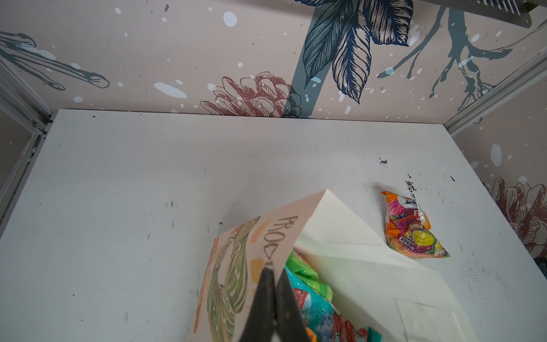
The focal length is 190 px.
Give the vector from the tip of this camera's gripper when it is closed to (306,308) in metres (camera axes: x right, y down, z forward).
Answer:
(0.035, 0.083, 0.100)

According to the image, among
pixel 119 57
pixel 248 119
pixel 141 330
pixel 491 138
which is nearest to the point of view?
pixel 141 330

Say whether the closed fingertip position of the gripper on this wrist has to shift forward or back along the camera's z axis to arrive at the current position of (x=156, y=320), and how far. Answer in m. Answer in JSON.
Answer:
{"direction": "forward", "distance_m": 0.194}

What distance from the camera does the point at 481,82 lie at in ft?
1.867

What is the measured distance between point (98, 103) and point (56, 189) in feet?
0.631

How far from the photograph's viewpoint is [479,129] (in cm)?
65.1

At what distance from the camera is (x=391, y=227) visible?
0.428 metres

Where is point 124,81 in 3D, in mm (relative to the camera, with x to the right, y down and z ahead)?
(-310, -165, 401)

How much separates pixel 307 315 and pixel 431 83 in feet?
2.156

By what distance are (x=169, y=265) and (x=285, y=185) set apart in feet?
0.853

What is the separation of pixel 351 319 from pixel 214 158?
357mm

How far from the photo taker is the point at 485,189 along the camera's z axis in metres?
0.583

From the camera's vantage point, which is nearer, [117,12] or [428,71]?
[117,12]

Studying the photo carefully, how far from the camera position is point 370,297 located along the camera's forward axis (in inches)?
7.85

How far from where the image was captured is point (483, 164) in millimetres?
641

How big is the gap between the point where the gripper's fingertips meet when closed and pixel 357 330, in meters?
0.196

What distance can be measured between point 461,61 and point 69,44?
2.829ft

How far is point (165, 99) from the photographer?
1.479 ft

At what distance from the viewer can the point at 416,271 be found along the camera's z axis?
0.164 metres

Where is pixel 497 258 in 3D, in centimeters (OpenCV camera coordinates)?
(55.4, 21.2, 47.5)

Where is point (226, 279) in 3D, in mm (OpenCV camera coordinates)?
(-33, 75, 138)

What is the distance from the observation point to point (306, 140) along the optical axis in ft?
1.700

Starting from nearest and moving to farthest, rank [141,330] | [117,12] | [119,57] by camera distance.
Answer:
[141,330]
[117,12]
[119,57]

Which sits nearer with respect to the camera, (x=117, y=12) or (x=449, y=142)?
(x=117, y=12)

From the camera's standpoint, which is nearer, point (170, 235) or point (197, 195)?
point (170, 235)

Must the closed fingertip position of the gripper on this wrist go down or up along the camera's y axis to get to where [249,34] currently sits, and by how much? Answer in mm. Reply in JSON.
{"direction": "up", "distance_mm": 289}

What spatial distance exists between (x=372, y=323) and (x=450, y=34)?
575mm
